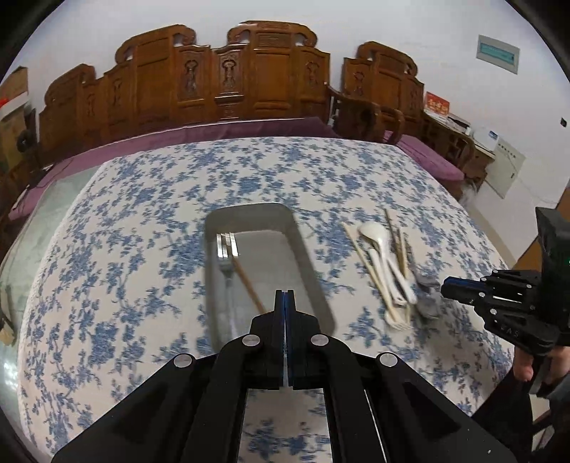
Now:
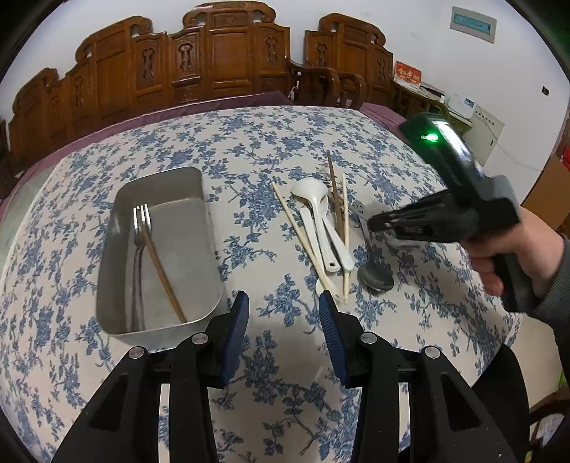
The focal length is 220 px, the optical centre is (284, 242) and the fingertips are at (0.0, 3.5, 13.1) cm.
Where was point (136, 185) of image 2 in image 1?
[222, 213]
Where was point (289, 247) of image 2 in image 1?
[364, 284]
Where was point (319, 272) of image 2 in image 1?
[388, 305]
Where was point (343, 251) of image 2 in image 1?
[408, 289]
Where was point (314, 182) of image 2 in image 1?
[378, 226]
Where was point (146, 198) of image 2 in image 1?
[228, 226]
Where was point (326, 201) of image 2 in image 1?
[387, 242]
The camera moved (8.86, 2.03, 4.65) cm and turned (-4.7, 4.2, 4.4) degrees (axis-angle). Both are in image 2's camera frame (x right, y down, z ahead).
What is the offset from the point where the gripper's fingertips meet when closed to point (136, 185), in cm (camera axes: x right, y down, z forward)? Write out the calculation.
In image 1: (222, 213)
Lens distortion: too large to triangulate
Depth ≈ 24.1 cm
Right of the camera ≈ -20.1 cm
Down from the camera ≈ -7.7 cm
From the fingertips = (right, down, depth) - fingertips = (-20.1, -7.7, 24.1) - (0.0, 3.5, 13.1) = (-20.1, -11.2, 11.0) cm
Between the fingers? no
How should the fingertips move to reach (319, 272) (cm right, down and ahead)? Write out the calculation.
In image 1: (388, 305)
Lens distortion: too large to triangulate
Depth ≈ 23.2 cm
Right of the camera ≈ 3.8 cm
Down from the camera ≈ 3.3 cm
From the fingertips = (right, down, depth) - fingertips = (3.8, 3.3, 23.2) - (0.0, 3.5, 13.1) = (3.8, -0.2, 10.1) cm
Between the fingers? no
